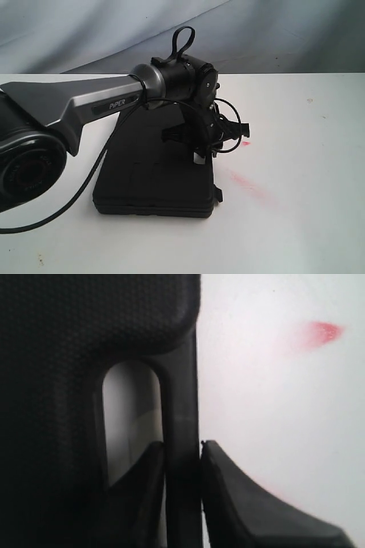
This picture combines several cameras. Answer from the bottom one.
Q: How far apart are the fingertips and the cut-out handle near 180,400?
A: 0.038 meters.
